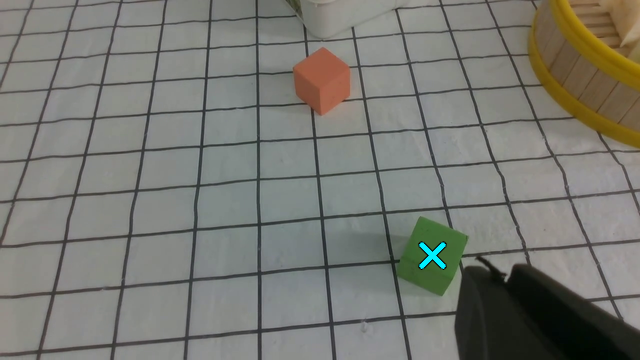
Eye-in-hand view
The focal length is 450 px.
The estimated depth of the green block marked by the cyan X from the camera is 29.0 cm.
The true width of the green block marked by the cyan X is 3.5 cm.
